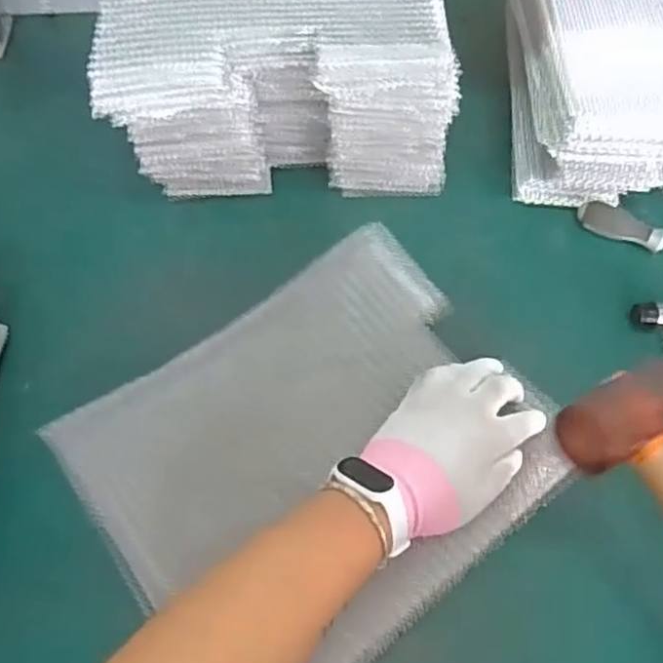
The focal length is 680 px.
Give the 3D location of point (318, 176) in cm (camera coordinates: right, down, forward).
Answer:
(-1.1, -15.5, 69.8)

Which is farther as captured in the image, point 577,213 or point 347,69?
point 577,213

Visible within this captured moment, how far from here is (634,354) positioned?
1.965 ft

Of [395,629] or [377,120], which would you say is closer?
[395,629]

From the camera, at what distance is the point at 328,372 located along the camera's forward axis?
550mm

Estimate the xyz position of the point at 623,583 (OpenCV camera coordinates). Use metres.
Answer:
(0.221, 0.190, 0.494)

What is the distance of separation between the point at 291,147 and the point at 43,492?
1.259ft

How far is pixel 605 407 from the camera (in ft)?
1.332

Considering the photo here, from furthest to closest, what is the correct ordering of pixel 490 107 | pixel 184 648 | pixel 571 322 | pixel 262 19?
1. pixel 490 107
2. pixel 571 322
3. pixel 262 19
4. pixel 184 648

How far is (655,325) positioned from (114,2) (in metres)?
0.535

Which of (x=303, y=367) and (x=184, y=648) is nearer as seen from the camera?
(x=184, y=648)

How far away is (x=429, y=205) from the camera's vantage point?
27.47 inches

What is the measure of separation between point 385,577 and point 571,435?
6.57 inches

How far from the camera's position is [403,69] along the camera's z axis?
21.14 inches

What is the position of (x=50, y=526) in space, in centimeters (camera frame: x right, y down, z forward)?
(-19.8, 13.9, 49.6)

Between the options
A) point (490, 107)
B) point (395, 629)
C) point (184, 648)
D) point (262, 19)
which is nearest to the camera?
point (184, 648)

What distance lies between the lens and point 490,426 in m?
0.493

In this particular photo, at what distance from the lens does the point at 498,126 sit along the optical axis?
0.738 meters

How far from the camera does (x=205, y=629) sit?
0.349m

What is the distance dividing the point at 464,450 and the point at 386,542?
0.089m

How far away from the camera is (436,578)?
18.76 inches

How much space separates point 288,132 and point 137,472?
34.6cm

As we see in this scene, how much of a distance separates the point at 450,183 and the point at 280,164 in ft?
0.577
